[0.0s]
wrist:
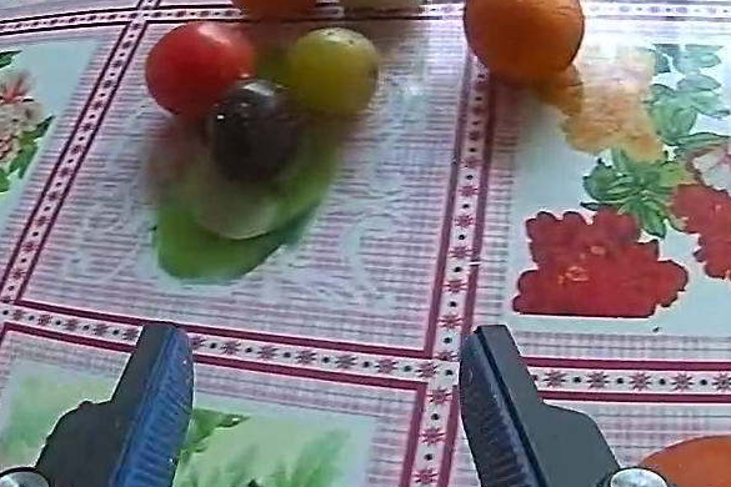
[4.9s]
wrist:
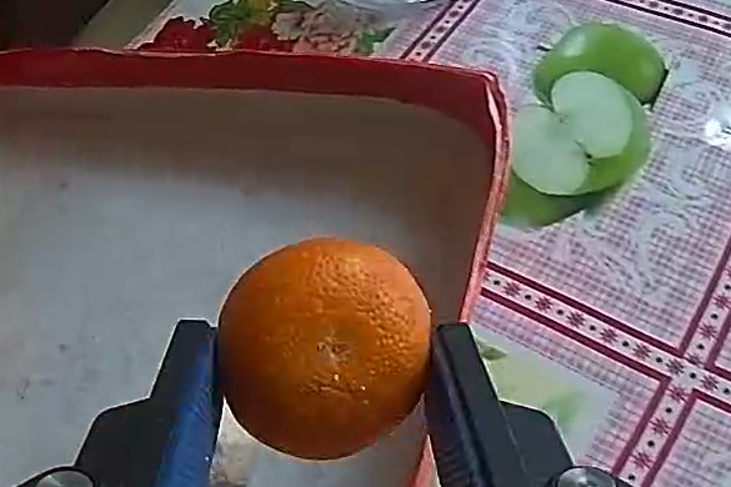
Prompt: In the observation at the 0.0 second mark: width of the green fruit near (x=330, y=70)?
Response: 2.8 cm

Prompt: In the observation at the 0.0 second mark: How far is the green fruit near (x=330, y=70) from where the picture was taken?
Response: 20.9 cm

